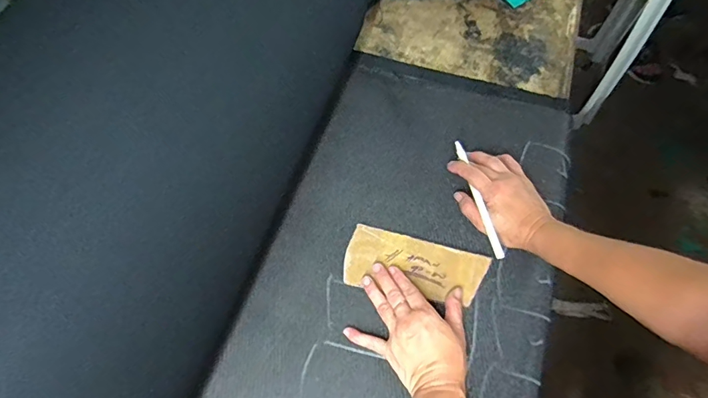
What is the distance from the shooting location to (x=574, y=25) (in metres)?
0.66

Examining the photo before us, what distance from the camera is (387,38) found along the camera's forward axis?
656 millimetres

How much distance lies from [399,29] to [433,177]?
253mm

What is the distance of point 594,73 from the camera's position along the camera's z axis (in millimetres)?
1606

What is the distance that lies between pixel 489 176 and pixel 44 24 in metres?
0.48

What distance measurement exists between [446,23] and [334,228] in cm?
36.8

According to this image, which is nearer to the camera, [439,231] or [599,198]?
[439,231]

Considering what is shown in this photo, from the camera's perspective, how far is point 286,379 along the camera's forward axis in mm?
464

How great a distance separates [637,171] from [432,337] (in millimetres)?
1274

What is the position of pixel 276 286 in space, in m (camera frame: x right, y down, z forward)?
(-0.090, 0.101, 0.506)

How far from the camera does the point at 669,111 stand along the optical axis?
1457 mm

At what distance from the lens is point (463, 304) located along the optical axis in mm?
494

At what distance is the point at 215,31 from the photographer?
47.8cm

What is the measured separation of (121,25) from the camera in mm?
430

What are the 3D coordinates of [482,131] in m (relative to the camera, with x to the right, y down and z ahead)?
(0.173, -0.091, 0.584)

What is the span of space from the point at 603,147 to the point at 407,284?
121.1cm

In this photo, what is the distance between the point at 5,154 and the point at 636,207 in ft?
5.08

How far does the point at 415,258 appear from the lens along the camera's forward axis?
518mm

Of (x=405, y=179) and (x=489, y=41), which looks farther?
(x=489, y=41)

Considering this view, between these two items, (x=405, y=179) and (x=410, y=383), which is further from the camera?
(x=405, y=179)

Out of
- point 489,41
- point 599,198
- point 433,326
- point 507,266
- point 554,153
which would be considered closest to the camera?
point 433,326

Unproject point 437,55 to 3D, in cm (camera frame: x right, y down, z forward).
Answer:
(12.3, -21.2, 64.1)

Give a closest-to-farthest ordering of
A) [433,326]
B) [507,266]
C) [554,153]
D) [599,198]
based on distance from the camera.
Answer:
[433,326] → [507,266] → [554,153] → [599,198]
